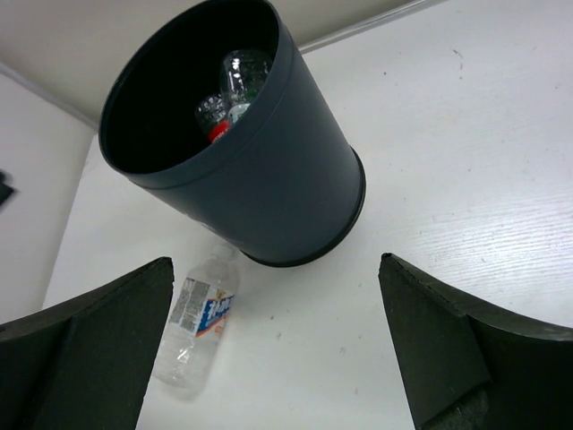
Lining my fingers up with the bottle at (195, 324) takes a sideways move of 116 mm to the left.
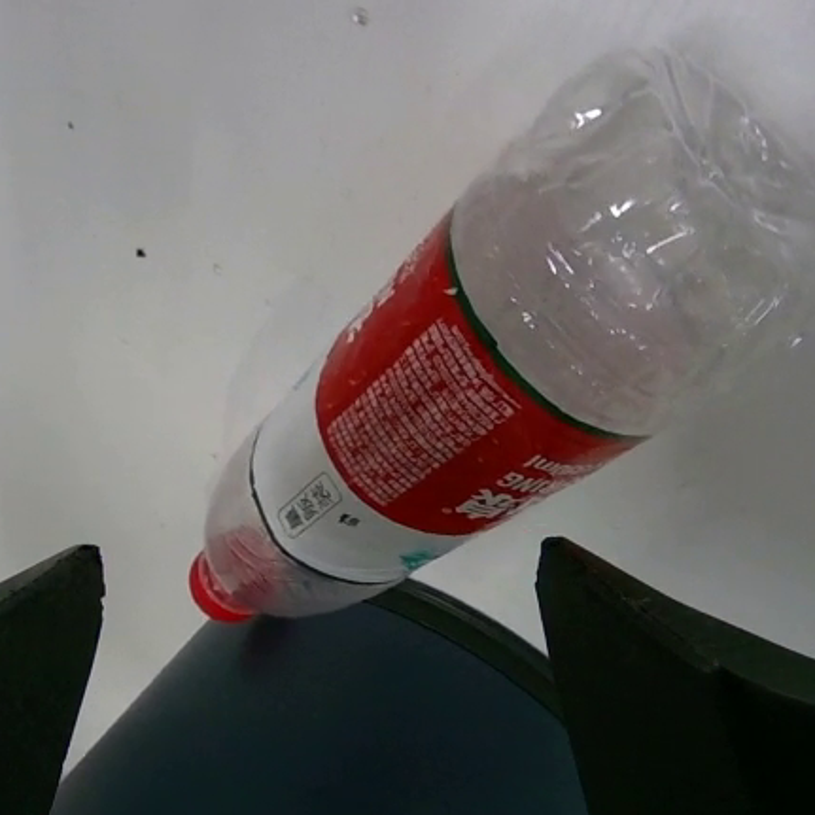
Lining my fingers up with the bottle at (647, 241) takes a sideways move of 50 mm to the right.
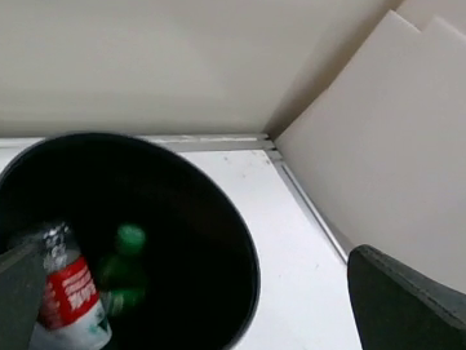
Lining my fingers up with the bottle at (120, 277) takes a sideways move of 91 mm to the left.
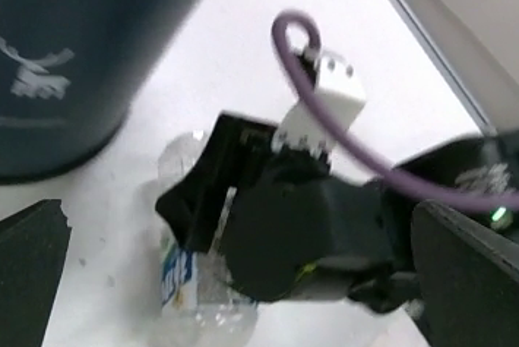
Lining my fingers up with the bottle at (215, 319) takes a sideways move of 26 mm to the left.
